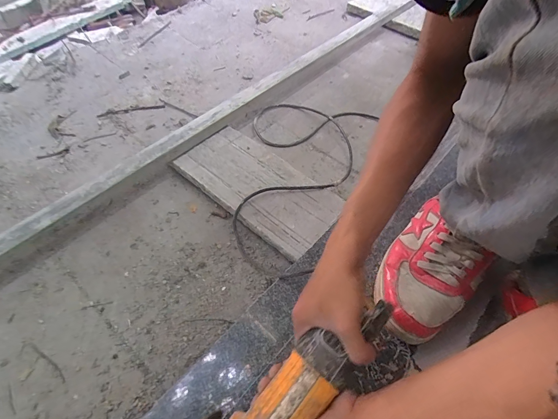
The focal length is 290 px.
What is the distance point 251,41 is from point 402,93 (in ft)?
2.386

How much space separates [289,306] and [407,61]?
82.0 cm

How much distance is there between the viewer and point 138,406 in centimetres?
37.8

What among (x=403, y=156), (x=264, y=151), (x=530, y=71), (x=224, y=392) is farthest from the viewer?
(x=264, y=151)

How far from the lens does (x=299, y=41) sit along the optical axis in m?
0.911

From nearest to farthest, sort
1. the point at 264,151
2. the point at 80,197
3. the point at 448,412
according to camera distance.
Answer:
the point at 448,412 → the point at 80,197 → the point at 264,151

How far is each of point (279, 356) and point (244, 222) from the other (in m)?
0.228

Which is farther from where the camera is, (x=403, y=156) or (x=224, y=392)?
(x=224, y=392)

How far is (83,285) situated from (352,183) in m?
0.510

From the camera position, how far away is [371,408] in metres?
0.259

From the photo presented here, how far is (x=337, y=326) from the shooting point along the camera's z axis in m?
0.275

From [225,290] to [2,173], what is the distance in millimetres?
534

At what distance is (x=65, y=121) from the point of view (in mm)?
694

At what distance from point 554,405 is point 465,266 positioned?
0.188m

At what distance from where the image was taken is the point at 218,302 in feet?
1.490

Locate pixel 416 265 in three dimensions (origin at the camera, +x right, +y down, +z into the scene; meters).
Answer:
(0.185, 0.075, 0.393)

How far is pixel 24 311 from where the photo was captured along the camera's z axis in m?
0.445

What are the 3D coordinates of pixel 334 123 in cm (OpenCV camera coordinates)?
(13.0, -20.0, 69.0)

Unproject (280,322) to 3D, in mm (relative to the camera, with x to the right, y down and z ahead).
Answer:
(2, 150, 390)

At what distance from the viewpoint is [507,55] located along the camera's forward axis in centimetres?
12.9

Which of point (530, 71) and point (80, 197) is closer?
point (530, 71)

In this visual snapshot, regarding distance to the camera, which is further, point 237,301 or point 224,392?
point 237,301

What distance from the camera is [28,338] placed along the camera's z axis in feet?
1.393
